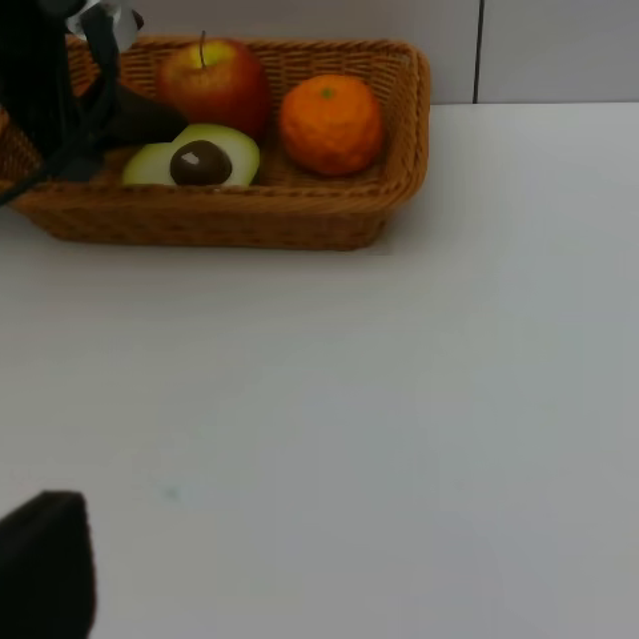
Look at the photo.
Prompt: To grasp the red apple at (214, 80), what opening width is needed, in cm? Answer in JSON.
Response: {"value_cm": 8.0}

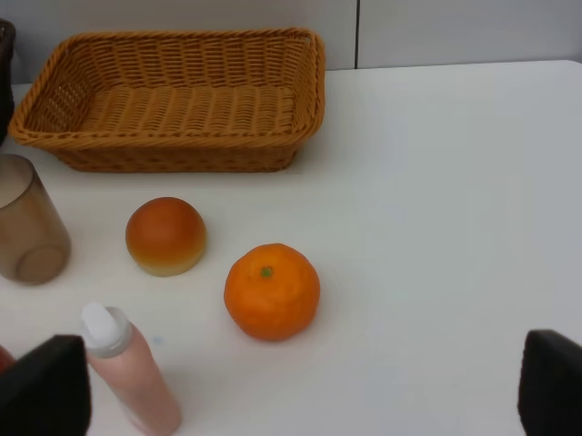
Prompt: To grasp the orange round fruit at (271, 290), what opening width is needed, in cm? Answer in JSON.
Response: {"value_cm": 7.0}

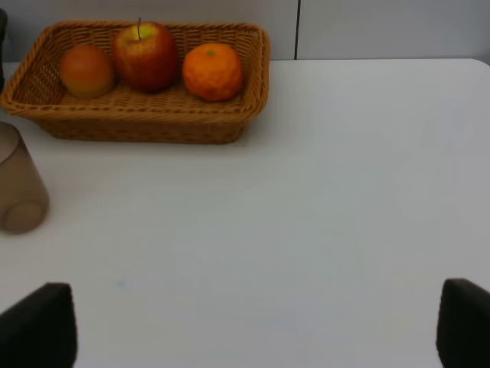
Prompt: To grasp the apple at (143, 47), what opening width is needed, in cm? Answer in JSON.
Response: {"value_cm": 7.9}

